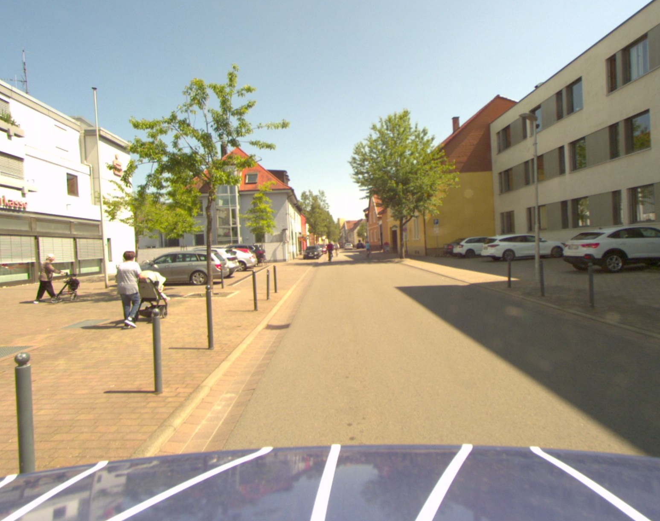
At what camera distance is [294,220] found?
156 feet

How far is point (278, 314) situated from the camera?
392 inches

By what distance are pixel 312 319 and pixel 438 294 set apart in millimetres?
4536

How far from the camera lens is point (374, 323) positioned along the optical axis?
26.6 ft

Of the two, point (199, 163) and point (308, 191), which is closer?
point (199, 163)

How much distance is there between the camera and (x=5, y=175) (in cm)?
1758

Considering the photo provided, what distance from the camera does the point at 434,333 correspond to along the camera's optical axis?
22.5 feet

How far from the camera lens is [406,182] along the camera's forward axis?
29.5m

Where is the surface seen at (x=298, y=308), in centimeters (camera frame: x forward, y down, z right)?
(1067, 131, -85)

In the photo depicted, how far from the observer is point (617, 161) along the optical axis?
18.4 meters

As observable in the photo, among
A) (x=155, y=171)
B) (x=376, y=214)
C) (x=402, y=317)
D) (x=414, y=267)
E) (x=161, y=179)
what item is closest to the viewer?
(x=402, y=317)

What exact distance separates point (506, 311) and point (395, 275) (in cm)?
950

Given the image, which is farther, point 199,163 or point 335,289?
point 335,289

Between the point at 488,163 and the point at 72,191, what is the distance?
30867mm

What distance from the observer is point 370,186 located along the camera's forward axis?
29705 millimetres

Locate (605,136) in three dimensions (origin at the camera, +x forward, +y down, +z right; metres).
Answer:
(19.18, -6.25, 13.93)

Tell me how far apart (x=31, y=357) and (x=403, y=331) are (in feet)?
20.5

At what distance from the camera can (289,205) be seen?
40.1 m

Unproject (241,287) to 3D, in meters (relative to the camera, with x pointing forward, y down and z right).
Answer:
(16.22, 1.09, -3.65)

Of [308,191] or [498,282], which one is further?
[308,191]

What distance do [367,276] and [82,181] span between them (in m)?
19.0

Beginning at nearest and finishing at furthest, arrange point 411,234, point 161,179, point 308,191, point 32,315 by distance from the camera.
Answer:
point 32,315 → point 161,179 → point 411,234 → point 308,191

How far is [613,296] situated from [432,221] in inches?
930
